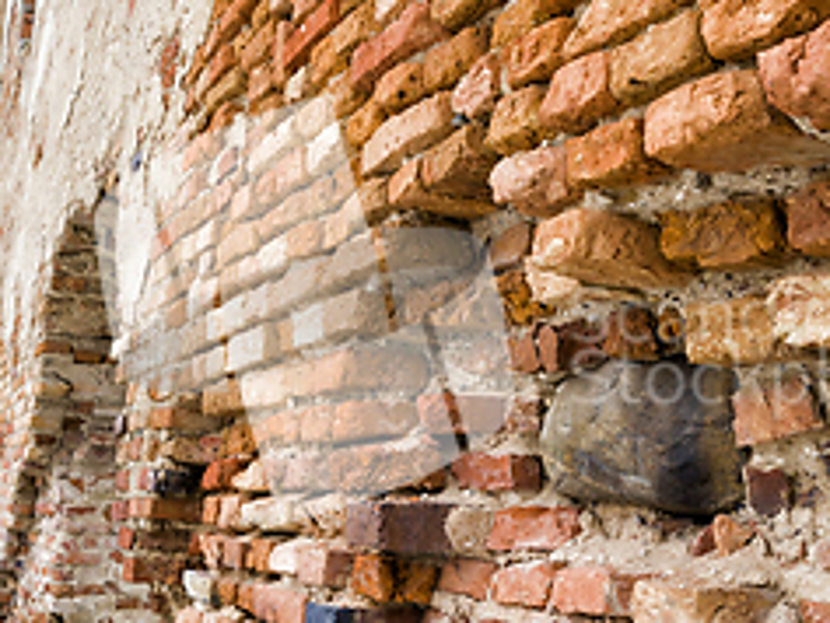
Looking at this photo, what's the depth of the stone block seen at (646,439)? Roughly is fine.
1.04 m
